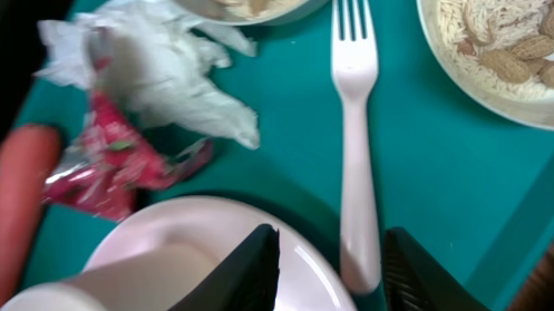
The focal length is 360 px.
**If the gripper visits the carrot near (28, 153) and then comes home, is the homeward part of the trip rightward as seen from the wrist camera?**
yes

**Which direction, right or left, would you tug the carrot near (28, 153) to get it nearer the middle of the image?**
right

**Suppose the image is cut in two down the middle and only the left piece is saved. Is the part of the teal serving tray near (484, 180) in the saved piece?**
no

